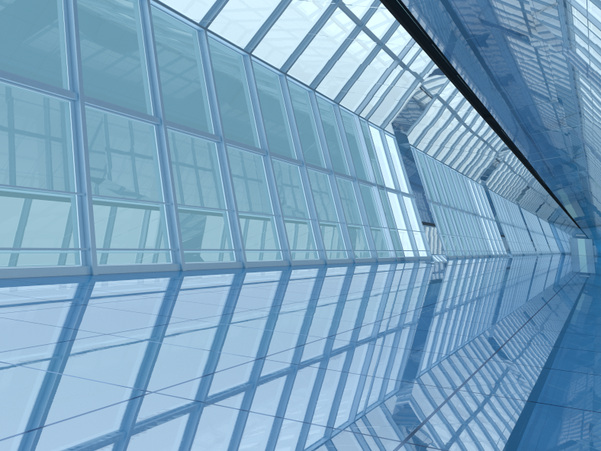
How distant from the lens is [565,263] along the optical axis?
3369cm

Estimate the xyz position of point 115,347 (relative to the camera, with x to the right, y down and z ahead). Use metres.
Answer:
(-0.99, 0.61, 3.79)

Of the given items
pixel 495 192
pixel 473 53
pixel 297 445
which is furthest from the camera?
pixel 495 192

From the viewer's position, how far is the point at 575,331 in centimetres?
603

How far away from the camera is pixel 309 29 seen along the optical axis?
10613 millimetres

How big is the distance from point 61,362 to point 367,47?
882cm

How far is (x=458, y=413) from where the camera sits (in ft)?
9.68

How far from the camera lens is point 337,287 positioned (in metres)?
9.07

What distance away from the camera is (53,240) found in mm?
45726

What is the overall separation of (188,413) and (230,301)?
3.81 metres

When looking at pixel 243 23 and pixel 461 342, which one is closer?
pixel 461 342

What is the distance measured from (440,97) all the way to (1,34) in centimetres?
4531

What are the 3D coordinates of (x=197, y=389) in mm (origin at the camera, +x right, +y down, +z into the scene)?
(-428, 637, 3009)

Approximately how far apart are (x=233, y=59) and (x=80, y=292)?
120ft

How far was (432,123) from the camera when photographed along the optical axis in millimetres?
19395

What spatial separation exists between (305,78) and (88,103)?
8.22 metres

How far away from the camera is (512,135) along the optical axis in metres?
18.8

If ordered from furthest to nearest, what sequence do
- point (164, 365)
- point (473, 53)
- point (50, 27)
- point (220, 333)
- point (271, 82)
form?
point (50, 27), point (271, 82), point (473, 53), point (220, 333), point (164, 365)

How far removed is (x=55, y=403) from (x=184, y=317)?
251 cm

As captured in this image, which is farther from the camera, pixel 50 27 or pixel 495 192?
pixel 495 192

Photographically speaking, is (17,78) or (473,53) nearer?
(17,78)

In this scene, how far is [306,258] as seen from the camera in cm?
3453

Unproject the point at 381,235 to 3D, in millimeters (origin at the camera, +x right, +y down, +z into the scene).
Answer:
(4450, 407, 37926)
